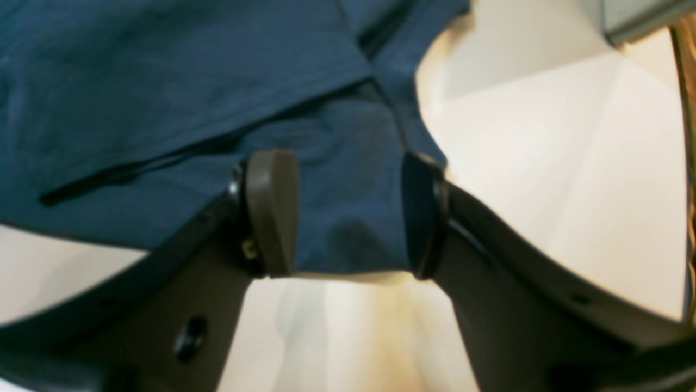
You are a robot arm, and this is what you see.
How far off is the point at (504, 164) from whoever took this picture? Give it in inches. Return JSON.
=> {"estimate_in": 8.1}
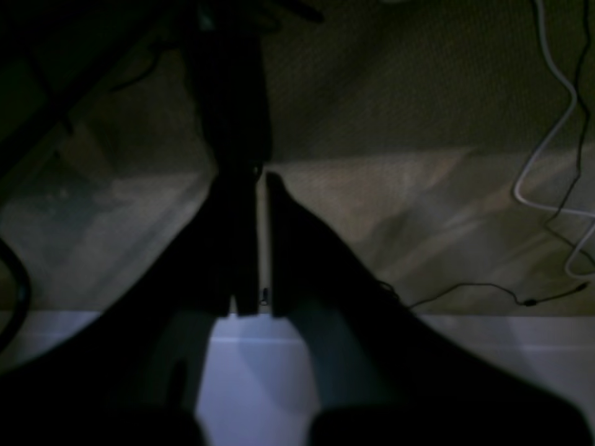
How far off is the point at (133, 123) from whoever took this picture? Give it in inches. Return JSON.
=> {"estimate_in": 26.2}
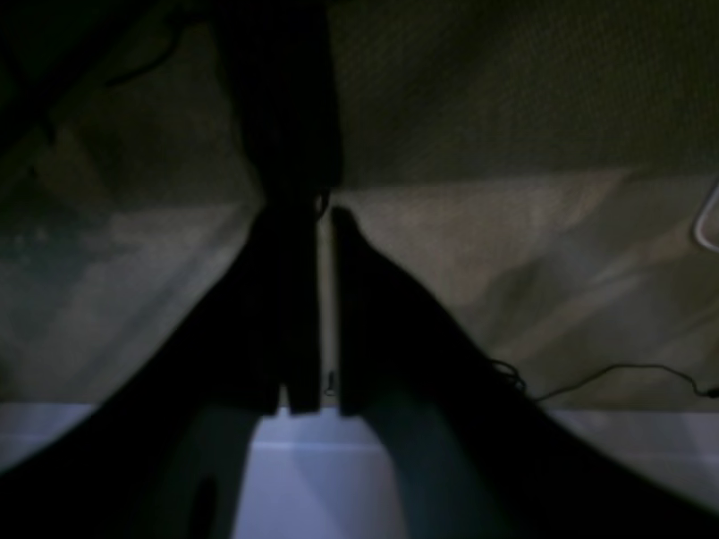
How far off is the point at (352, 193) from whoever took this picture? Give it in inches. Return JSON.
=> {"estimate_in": 29.3}
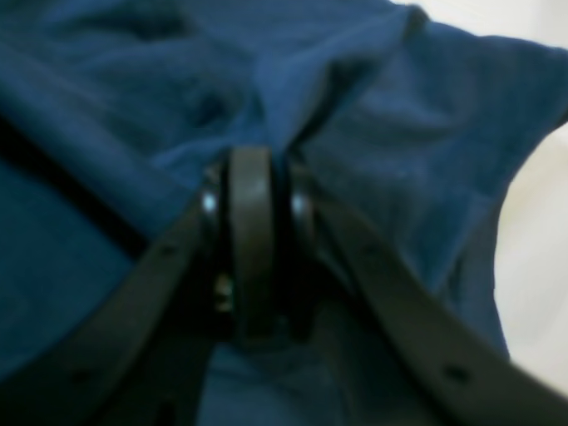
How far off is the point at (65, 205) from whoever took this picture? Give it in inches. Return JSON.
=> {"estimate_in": 6.1}
